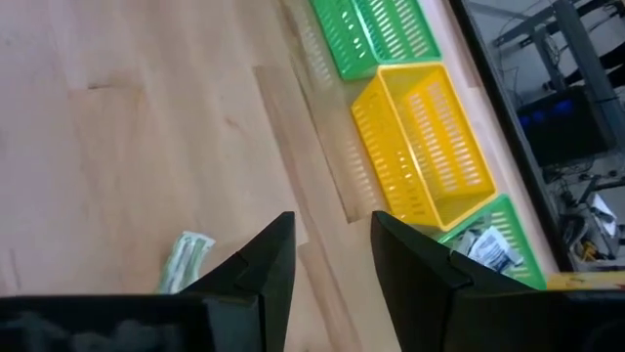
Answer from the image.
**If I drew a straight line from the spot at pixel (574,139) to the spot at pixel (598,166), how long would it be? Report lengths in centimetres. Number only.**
98.5

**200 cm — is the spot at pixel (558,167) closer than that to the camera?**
No

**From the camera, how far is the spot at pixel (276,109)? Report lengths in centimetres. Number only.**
27.5

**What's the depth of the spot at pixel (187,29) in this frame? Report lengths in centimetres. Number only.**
24.9

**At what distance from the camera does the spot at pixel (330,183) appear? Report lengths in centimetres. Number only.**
28.4

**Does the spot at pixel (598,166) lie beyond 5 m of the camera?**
No

